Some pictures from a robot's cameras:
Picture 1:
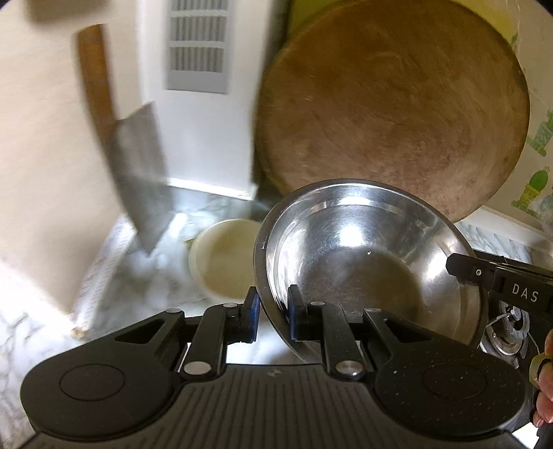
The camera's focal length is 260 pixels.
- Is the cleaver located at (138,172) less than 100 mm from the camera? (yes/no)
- No
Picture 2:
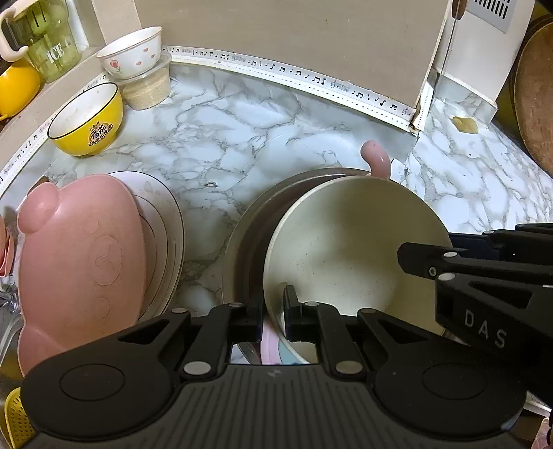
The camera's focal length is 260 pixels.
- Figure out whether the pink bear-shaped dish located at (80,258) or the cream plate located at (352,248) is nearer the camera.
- The cream plate, I think.
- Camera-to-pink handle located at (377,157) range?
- Maybe 172 mm.
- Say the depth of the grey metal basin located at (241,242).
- Estimated at 187 mm.
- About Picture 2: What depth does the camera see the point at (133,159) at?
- That's 312 mm.
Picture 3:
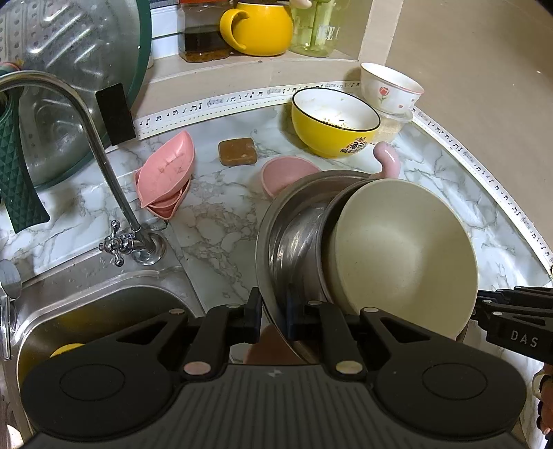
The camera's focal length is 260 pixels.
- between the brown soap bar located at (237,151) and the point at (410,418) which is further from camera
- The brown soap bar located at (237,151), by depth.
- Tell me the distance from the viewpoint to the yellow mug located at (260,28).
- I'd estimate 273 mm.
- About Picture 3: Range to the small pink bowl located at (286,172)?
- Approximately 266 mm.
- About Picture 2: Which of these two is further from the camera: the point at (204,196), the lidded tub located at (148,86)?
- I'd go with the lidded tub located at (148,86).
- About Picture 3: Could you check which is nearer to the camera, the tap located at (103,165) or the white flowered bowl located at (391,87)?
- The tap is closer.
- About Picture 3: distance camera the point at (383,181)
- The point at (383,181) sits about 154 mm away.
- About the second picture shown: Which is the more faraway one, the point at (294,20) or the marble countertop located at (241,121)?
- The marble countertop located at (241,121) is farther.
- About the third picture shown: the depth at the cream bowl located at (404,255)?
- About 173 mm from the camera.
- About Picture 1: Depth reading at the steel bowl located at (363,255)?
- It's roughly 212 mm from the lens.
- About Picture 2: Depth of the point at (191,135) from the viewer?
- Close to 328 mm.
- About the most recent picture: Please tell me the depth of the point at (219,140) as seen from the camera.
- It's 362 mm away.
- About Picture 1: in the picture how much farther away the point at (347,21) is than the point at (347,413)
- Close to 129 mm.
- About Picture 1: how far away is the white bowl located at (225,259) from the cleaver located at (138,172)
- About 152 mm, straight-line.
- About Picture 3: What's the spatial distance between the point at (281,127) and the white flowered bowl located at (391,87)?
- Roughly 190 mm in a straight line.
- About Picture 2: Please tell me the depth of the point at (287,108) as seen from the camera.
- The depth is 330 mm.
